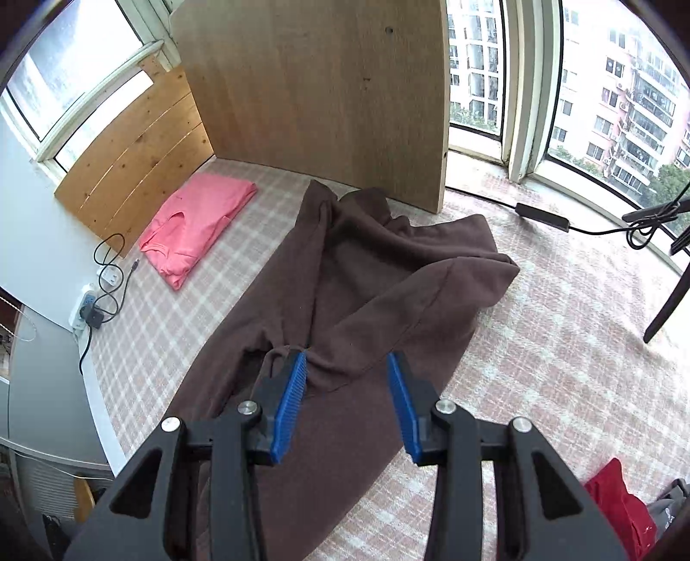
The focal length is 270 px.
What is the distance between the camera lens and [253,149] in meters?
0.434

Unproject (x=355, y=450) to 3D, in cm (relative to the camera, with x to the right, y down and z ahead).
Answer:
(0.8, 13.9, 19.8)

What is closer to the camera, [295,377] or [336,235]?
[295,377]

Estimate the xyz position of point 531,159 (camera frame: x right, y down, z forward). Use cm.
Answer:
(25.2, -17.5, 26.5)

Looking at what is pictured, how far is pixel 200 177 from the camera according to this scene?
0.483m

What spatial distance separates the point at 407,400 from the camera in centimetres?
7.9

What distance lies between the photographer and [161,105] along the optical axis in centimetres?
40.2

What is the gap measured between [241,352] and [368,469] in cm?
16.0

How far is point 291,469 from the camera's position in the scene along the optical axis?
20.0 cm

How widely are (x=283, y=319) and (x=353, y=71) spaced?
27.5cm

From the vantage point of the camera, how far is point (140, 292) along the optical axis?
15.52 inches

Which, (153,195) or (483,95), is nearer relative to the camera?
(483,95)

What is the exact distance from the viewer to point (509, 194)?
290 mm

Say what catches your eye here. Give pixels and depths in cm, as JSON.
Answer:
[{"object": "folded pink shirt", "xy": [194, 225], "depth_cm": 38.3}]

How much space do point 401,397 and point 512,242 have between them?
0.265 metres

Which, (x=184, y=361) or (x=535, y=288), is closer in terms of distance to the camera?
(x=535, y=288)

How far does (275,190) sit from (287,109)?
0.449 feet

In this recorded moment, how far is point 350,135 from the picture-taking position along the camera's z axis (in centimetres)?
29.1
